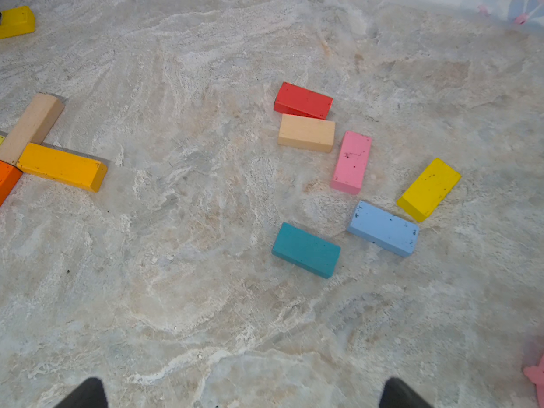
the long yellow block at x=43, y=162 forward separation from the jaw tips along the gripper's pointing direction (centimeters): 24.9
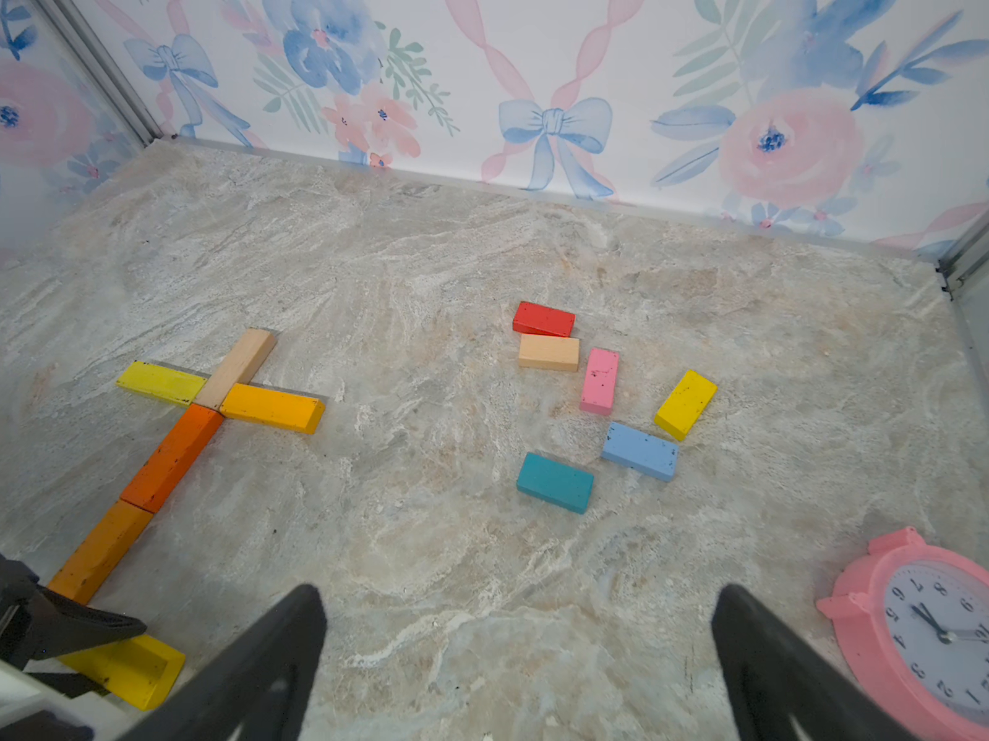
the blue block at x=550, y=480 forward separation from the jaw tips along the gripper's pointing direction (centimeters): 21.2
